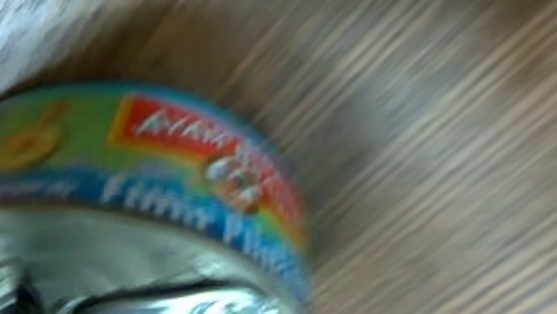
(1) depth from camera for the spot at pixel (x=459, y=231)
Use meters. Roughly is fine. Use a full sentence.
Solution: The range from the camera to the spot at pixel (x=459, y=231) is 0.13 m.
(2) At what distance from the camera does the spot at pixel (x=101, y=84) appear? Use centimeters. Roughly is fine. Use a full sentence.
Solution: Measured from the camera, the spot at pixel (x=101, y=84) is 11 cm away.
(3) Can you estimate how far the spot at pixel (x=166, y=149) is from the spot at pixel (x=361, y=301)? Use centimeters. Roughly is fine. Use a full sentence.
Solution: Taking depth into account, the spot at pixel (x=361, y=301) and the spot at pixel (x=166, y=149) are 7 cm apart.
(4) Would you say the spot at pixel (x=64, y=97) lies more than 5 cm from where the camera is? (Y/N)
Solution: Y
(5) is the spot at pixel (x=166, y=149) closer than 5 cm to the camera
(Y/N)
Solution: N
